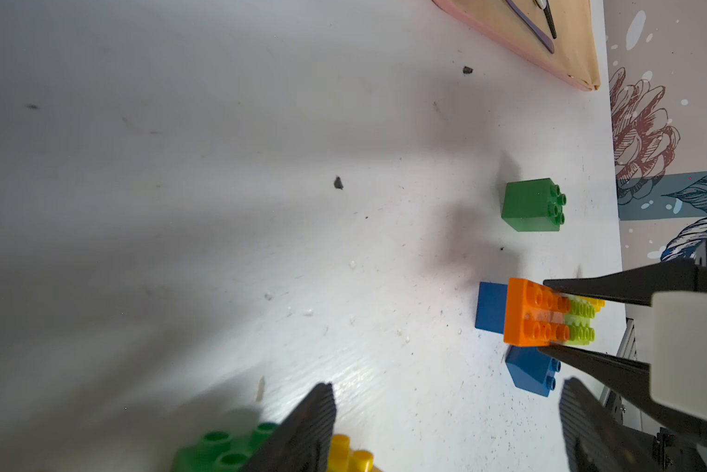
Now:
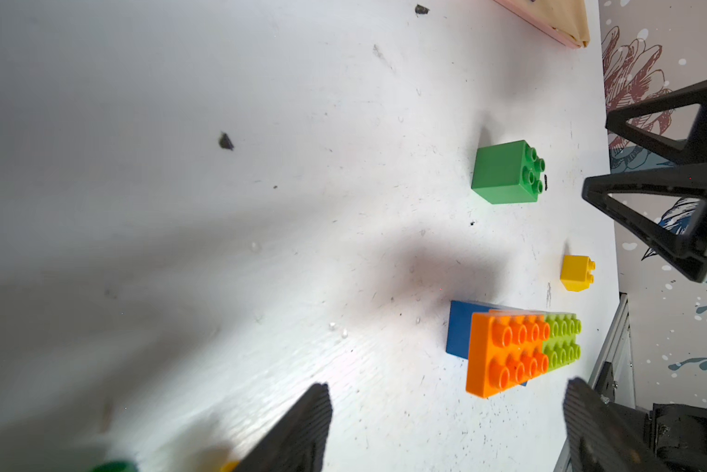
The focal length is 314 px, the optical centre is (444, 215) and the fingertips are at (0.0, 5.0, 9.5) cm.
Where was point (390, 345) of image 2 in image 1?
[439, 351]
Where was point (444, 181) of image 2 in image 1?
[481, 211]
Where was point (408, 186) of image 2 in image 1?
[455, 216]
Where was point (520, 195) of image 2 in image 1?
[544, 226]
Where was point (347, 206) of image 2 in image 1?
[412, 232]
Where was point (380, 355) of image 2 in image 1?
[432, 359]
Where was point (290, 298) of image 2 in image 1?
[373, 306]
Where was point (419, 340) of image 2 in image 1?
[460, 349]
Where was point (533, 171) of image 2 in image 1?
[557, 205]
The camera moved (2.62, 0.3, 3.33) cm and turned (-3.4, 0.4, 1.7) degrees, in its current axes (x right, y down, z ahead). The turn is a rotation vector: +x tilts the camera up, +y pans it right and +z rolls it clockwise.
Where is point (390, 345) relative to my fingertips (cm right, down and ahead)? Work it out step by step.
Same point in image 1: (439, 351)
Lens distortion: small
With the camera's turn undone = (439, 351) rotated by (3.4, -0.4, -1.7) degrees = (441, 330)
Shift in x = 441 - 390 = 51 px
Pixels from centre = 441 - 444 = -3 px
Depth = (focal length * move right - pixels from centre * move ahead) / shift = (314 * 2.62 - (-3) * 3.33) / 51 = (822.68 - (-9.99)) / 51 = 832.67 / 51 = 16.3 cm
Right of the camera: about -2.8 cm
Down from the camera: about 6.3 cm
Offset = (right, down, depth) - fingertips = (-2.8, 6.3, 16.3) - (0.0, 5.0, 9.5) = (-2.8, 1.3, 6.8) cm
Between the fingers? no
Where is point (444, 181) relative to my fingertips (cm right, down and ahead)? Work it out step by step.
Same point in image 1: (481, 211)
Lens distortion: small
With the camera's turn undone = (481, 211) rotated by (3.4, -0.4, -1.7) degrees = (478, 191)
Shift in x = 478 - 444 = 34 px
Pixels from centre = 478 - 444 = 34 px
Depth = (focal length * move right - pixels from centre * move ahead) / shift = (314 * 2.62 - 34 * 3.33) / 34 = (822.68 - 113.22) / 34 = 709.46 / 34 = 20.9 cm
Right of the camera = (x - centre x) * depth / focal length = (444 - 444) * 20.9 / 314 = 0.0 cm
Down from the camera = (y - centre y) * depth / focal length = (181 - 215) * 20.9 / 314 = -2.3 cm
Offset = (right, down, depth) - fingertips = (0.0, -2.3, 20.9) - (0.0, 5.0, 9.5) = (0.0, -7.3, 11.4) cm
Between the fingers? no
